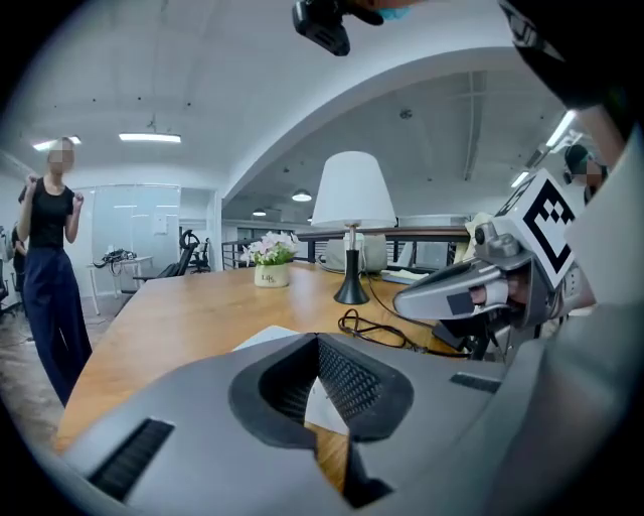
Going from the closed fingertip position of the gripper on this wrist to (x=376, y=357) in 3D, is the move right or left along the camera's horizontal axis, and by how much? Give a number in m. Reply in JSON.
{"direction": "right", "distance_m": 0.021}

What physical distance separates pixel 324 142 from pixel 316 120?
1.950 meters

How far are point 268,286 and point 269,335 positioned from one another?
1.073 ft

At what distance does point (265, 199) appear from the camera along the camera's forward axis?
5.702 metres

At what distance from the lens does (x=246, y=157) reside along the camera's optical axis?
7.531 feet

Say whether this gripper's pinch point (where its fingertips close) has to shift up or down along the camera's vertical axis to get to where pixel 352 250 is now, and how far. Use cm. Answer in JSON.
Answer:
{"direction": "up", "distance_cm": 7.4}

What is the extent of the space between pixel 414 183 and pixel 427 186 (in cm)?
43.9

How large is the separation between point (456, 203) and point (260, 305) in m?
5.974

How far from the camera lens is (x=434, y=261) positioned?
14.957 feet

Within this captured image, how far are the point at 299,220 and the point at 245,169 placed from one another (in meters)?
4.394

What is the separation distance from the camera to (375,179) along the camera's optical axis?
0.302m

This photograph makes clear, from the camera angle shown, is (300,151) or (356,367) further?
(300,151)

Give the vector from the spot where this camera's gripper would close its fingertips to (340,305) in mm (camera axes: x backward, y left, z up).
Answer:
(-249, -41, -62)

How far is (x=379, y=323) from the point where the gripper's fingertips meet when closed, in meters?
0.205

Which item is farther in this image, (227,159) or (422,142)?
(227,159)

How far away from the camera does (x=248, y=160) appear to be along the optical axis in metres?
2.221

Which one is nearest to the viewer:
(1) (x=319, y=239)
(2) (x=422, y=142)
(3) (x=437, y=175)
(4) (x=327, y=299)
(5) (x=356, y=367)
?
(5) (x=356, y=367)

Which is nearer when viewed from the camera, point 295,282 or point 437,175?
point 295,282

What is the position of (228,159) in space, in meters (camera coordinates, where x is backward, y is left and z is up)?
(-3.141, 2.334, 2.525)

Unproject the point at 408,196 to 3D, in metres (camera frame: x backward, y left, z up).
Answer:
(-4.678, -3.063, 2.189)

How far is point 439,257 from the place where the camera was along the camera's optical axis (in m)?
4.417

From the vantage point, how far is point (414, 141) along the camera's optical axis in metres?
2.458

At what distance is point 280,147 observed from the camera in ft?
5.487

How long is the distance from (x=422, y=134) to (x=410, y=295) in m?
3.773

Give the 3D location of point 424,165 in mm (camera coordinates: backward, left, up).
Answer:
(-3296, -2824, 2530)

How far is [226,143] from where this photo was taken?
9.310 ft

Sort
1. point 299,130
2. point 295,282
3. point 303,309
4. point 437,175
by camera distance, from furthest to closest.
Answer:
point 437,175 > point 299,130 > point 295,282 > point 303,309
